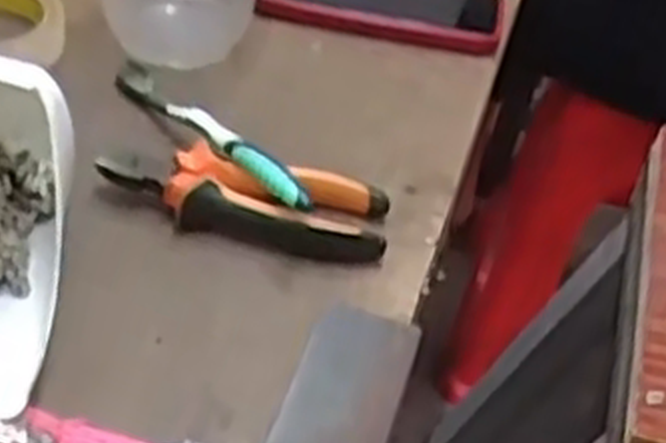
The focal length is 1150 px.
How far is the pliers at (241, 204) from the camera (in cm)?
60.7
